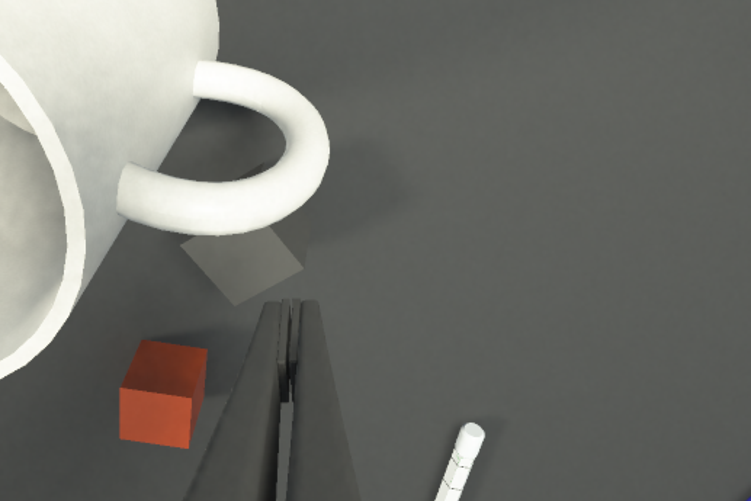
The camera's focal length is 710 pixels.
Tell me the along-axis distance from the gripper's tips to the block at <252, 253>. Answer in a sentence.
That'd be 62mm.
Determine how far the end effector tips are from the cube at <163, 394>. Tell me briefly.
About 118mm.
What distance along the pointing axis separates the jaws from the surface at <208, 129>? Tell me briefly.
Approximately 89mm.
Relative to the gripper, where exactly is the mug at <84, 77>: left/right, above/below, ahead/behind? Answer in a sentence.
The mug at <84, 77> is 33mm left, 52mm up and 2mm back.
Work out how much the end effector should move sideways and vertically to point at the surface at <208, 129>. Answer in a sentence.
Jog 30mm left and 2mm up.
